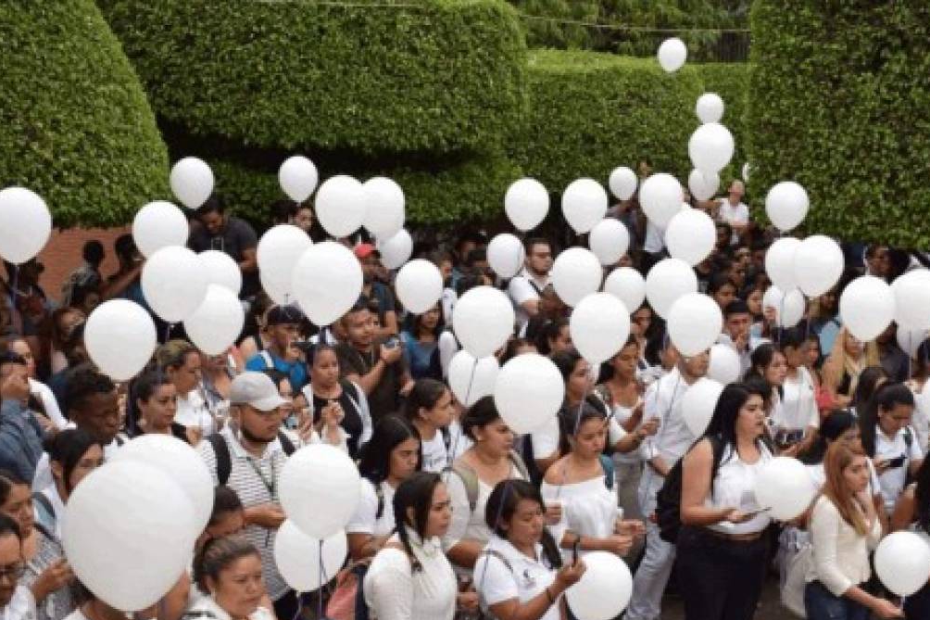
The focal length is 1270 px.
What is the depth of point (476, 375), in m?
6.277
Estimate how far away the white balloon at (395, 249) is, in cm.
911.7
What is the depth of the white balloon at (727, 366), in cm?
707.0
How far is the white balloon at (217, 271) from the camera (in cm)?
671.1
